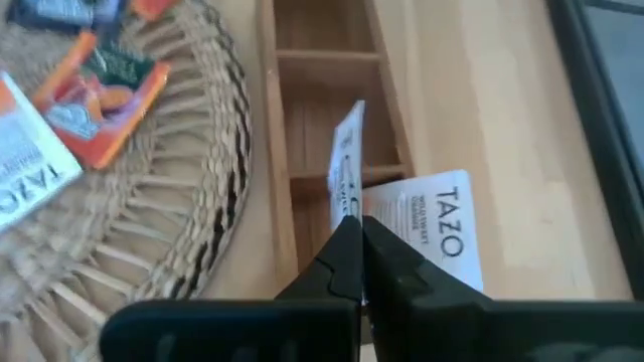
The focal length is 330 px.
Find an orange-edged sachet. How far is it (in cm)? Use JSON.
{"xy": [95, 97], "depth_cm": 20.5}
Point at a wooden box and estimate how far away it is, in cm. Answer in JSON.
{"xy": [325, 63], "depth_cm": 20.6}
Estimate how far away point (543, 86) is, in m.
0.294
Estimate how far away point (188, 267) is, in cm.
18.3
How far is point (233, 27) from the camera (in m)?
0.248
